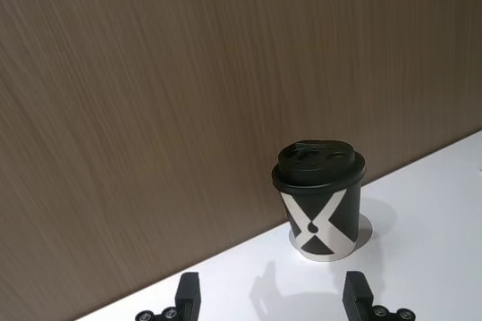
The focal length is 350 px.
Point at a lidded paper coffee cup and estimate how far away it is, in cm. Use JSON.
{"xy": [318, 205], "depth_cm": 31.4}
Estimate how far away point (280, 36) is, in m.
0.356
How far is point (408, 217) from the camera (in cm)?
39.6
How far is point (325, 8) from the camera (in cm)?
36.6
